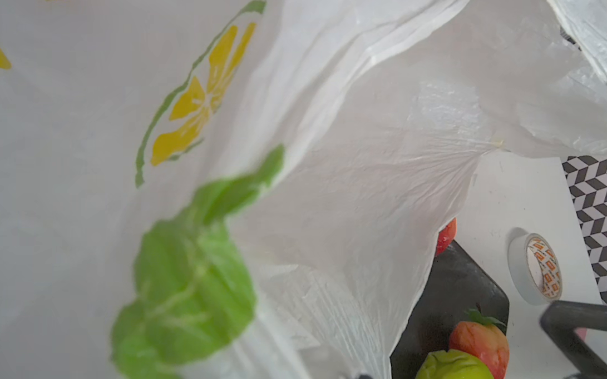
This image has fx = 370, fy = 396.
Do you think the spot at pixel (464, 336) or the spot at pixel (353, 376) is closer to the camera?
1. the spot at pixel (464, 336)
2. the spot at pixel (353, 376)
2.
Do you think the spot at pixel (479, 342) or the spot at pixel (518, 245) is closer to the camera?
1. the spot at pixel (479, 342)
2. the spot at pixel (518, 245)
1.
Do you think the spot at pixel (523, 36) or the spot at pixel (454, 258) is closer to the camera?
1. the spot at pixel (523, 36)
2. the spot at pixel (454, 258)
1.
i need the depth for the spot at pixel (503, 324)
1. 76.3 centimetres
2. 43.2 centimetres
2.
Distance from the spot at pixel (479, 342) to the spot at pixel (523, 36)?
1. 28.3 centimetres
2. 56.2 centimetres
1.
Roughly how far is the spot at pixel (503, 324) from the spot at pixel (454, 258) in the actual scene?
1. 19.2 centimetres
2. 39.7 centimetres
3. 9.3 centimetres
3.
Checking: how far is the spot at pixel (353, 376) from the spot at pixel (518, 245)?
1. 34.2 centimetres
2. 49.7 centimetres
2.
